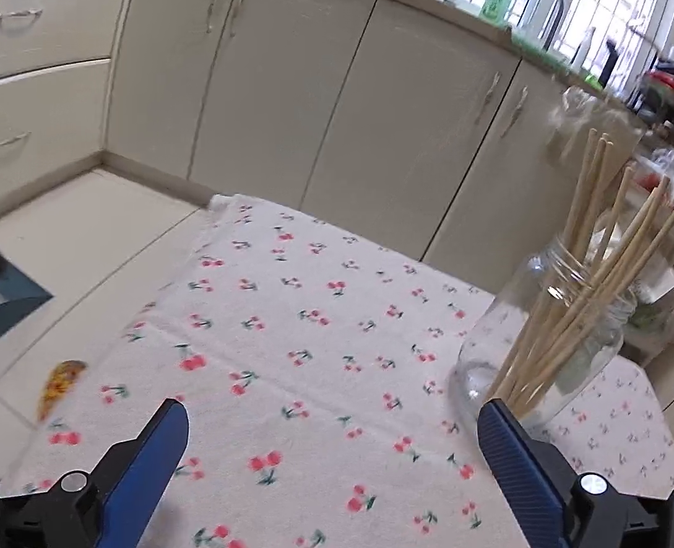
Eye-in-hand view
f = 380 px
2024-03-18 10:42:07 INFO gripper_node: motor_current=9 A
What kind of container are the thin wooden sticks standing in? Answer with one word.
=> Jar
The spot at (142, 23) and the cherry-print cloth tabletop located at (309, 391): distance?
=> The spot at (142, 23) and the cherry-print cloth tabletop located at (309, 391) sit about 1.205 m from each other.
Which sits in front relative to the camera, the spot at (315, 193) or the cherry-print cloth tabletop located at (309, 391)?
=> Comparing the spot at (315, 193) with the cherry-print cloth tabletop located at (309, 391), the nearer to the camera is the cherry-print cloth tabletop located at (309, 391).
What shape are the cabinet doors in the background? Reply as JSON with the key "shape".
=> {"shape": "rectangular"}
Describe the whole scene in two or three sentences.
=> A table covered with a white cherry-print cloth stands in what looks like a kitchen, with a clear glass jar of thin wooden sticks on its right side. Pale cabinets with slim handles line the back, below a counter and a barred window. Two dark gripper fingers with blue inner pads reach in from the bottom of the view.
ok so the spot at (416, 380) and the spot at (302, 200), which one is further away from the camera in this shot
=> Comparing the spot at (416, 380) with the spot at (302, 200), the object at greater depth is the spot at (302, 200).
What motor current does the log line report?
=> 9 A
